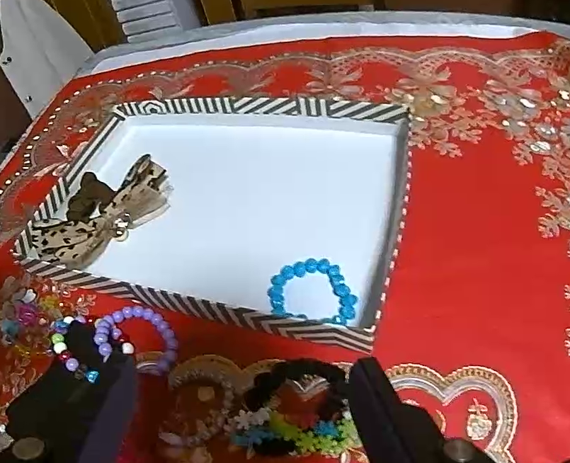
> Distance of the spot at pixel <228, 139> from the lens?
0.445 m
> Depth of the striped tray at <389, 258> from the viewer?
0.296 m
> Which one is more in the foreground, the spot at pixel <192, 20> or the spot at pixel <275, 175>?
the spot at pixel <275, 175>
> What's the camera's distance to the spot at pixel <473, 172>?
0.368 m
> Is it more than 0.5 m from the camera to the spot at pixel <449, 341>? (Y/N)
N
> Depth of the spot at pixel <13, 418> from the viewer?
0.256 m
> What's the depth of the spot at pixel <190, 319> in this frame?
0.316 m
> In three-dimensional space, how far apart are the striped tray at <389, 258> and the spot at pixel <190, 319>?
0.152 m
